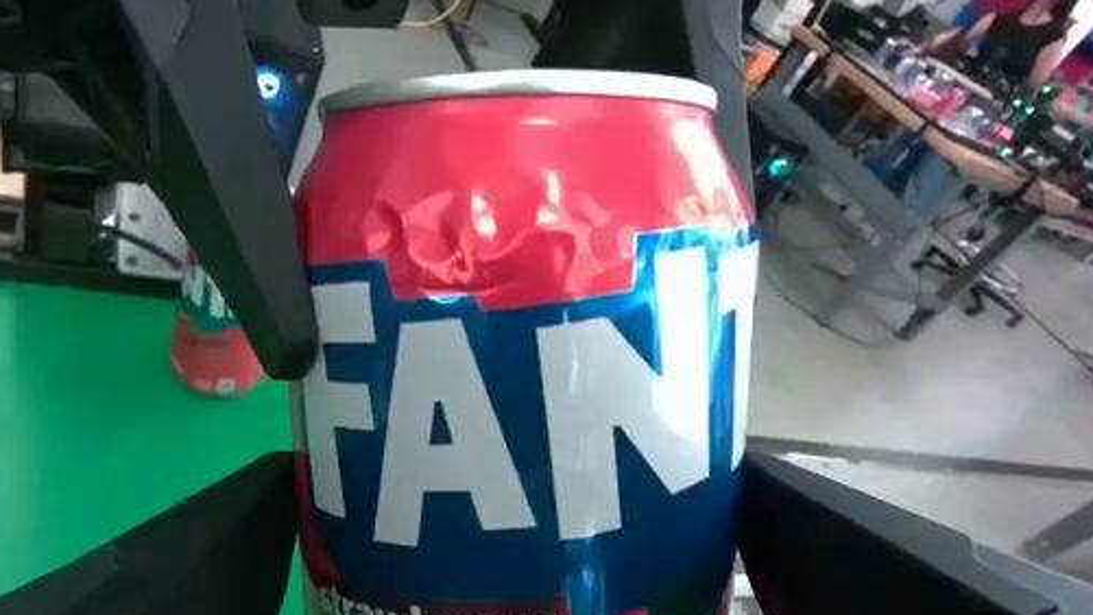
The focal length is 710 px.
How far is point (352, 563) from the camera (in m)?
0.085
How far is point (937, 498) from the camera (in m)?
2.361
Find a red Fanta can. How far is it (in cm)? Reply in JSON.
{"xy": [526, 212], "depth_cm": 7.3}
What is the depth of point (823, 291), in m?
3.188
